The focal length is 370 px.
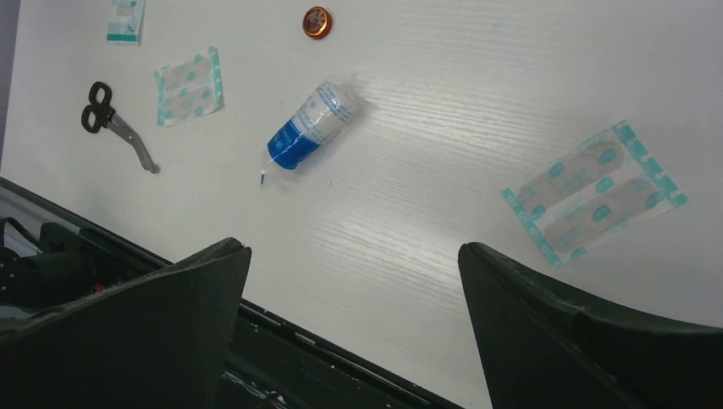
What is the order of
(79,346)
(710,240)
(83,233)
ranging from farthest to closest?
(83,233)
(710,240)
(79,346)

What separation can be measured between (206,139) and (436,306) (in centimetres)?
27.5

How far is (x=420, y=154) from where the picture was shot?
0.289 meters

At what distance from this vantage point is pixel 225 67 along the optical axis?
362 millimetres

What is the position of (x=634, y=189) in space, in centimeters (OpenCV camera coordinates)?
(17.8, -0.9, 23.5)

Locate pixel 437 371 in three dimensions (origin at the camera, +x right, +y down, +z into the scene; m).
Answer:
(0.063, 0.134, 0.291)

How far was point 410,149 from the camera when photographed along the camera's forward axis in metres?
0.292

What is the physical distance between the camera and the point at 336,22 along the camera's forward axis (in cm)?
31.4

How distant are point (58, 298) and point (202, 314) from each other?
1.367 ft

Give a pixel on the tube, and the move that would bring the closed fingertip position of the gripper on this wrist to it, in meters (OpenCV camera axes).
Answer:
(311,123), offset (-0.035, -0.081, 0.143)

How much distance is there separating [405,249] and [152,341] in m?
0.232

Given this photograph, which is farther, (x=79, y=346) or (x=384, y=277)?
(x=384, y=277)

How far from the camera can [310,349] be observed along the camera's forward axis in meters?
0.337

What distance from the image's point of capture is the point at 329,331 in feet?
1.078

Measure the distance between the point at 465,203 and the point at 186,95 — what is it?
304 millimetres

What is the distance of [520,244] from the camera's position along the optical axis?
263mm

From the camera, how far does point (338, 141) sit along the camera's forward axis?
0.317 meters

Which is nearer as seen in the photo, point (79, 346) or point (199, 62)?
point (79, 346)

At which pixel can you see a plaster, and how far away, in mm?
[594, 192], 244 mm
